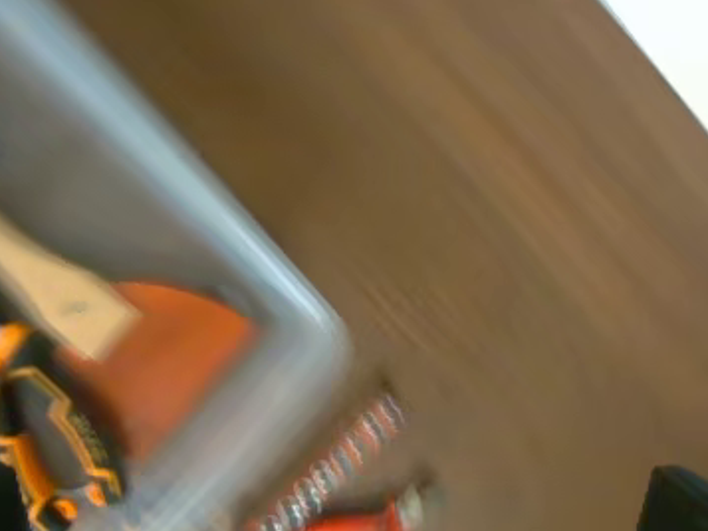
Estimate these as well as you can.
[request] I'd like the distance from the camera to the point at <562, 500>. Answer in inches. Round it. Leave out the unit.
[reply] 16
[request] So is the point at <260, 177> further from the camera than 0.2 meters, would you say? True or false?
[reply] true
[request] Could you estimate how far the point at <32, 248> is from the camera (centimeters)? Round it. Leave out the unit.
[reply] 33
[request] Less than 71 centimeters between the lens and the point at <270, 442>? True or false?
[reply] true
